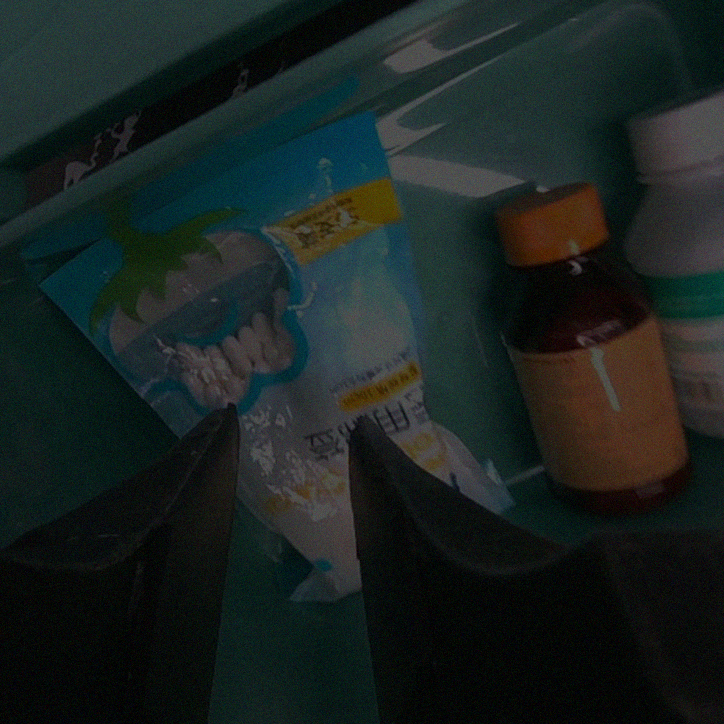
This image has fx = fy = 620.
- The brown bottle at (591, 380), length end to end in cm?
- 10.2 cm.
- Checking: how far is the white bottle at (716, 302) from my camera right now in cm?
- 16.9 cm.
